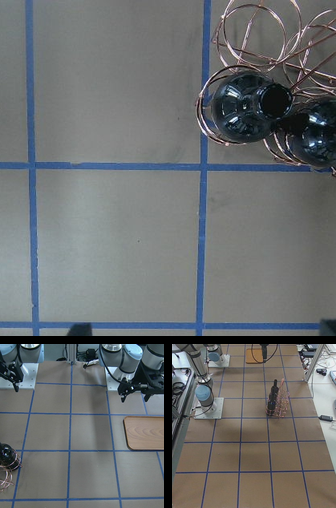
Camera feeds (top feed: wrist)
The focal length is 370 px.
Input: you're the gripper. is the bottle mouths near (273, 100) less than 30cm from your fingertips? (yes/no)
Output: yes
